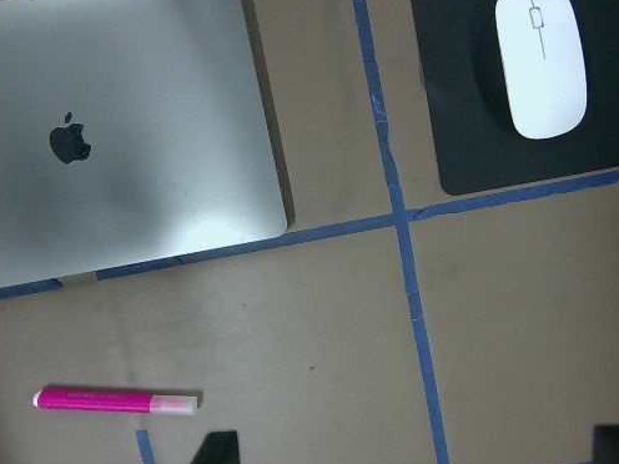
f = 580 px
### Gripper needs to go left or right to reach the white mouse located at (534, 14)?
right

### In the end effector frame, what up/down move lines me up with the white mouse located at (534, 14) (inches)? A rough figure will do.
up 7 inches

### Sideways distance, fingertips to the magenta pen located at (60, 399) (inches)? A rough figure will do.
left 11 inches

### how far is the white mouse located at (534, 14) in front of gripper along the direction its pointing
I need it in inches. A rough figure will do.
11 inches

